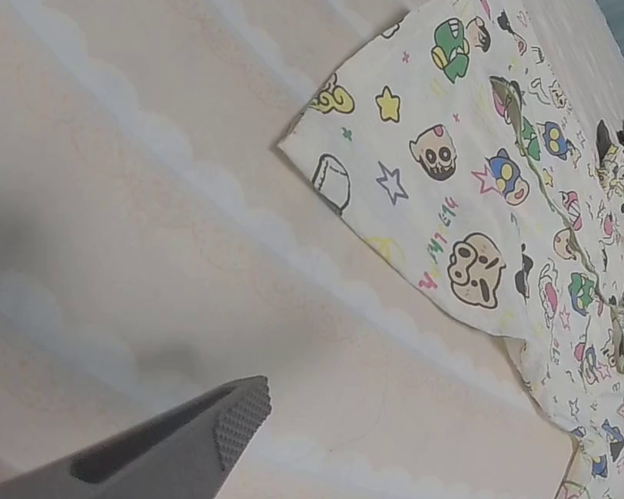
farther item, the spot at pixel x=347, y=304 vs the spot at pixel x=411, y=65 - The spot at pixel x=411, y=65
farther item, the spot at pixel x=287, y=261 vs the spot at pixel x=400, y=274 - The spot at pixel x=400, y=274
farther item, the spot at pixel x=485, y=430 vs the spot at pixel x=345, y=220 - The spot at pixel x=485, y=430
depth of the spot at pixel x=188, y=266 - 159 mm
